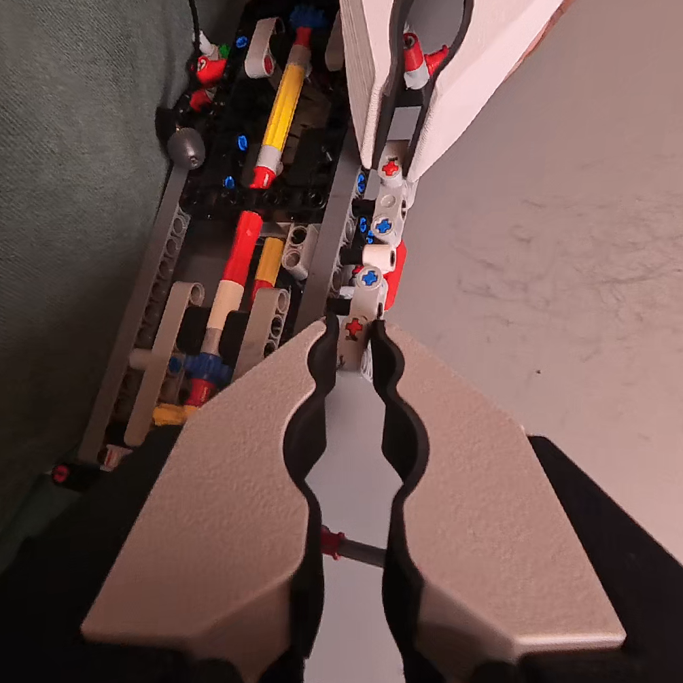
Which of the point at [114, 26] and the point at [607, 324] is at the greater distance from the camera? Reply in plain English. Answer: The point at [607, 324] is further.
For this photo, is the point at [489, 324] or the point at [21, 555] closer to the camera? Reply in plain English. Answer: The point at [21, 555] is nearer the lens.
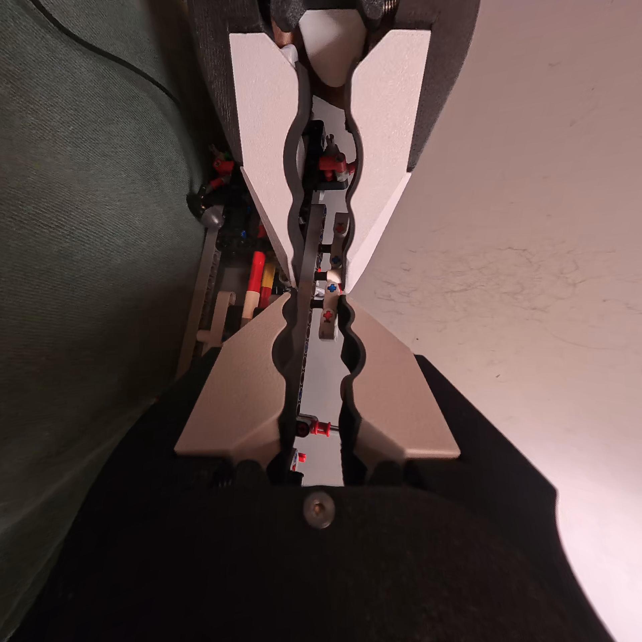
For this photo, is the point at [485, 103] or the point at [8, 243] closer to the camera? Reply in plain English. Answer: The point at [8, 243] is nearer the lens.
